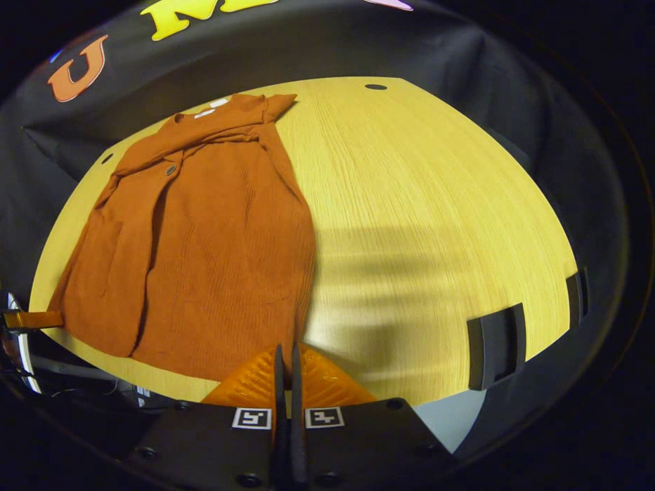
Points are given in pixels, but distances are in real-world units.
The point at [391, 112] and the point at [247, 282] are 0.396 m apart.
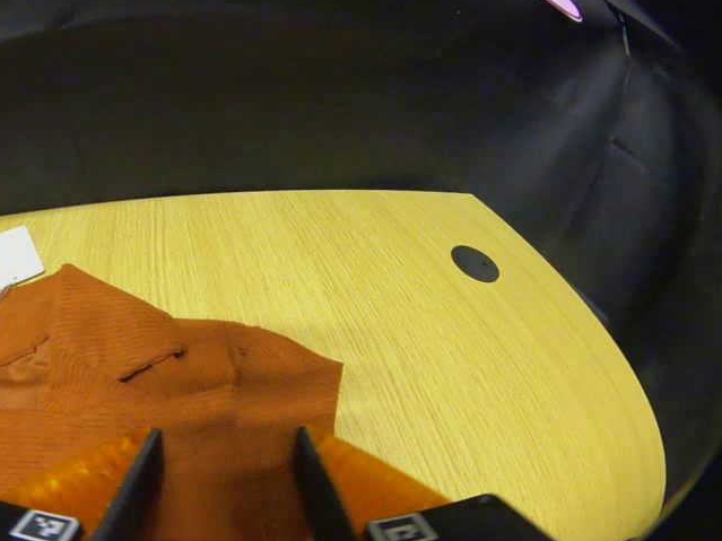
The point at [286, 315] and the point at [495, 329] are 0.188 m apart.
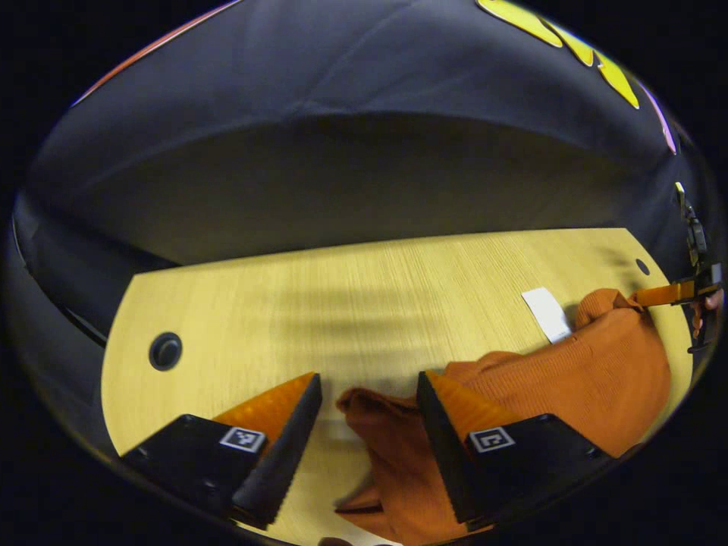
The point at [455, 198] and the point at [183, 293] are 0.375 m apart.
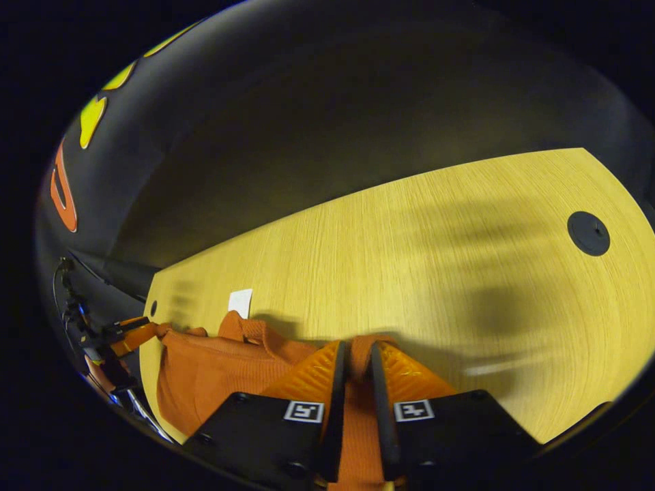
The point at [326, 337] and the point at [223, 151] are 0.237 m apart.
